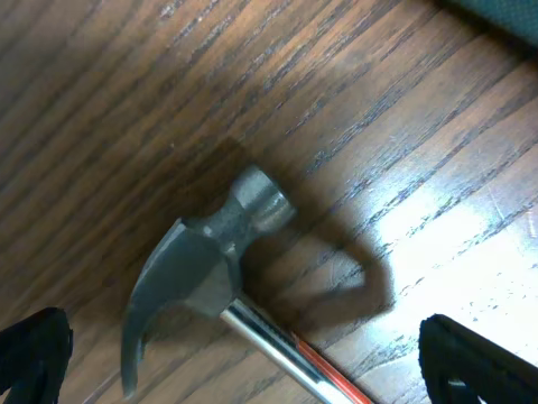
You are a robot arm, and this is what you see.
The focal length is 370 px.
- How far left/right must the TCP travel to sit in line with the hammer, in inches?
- 0.5 in left
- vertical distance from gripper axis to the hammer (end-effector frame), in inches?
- 0.6 in up
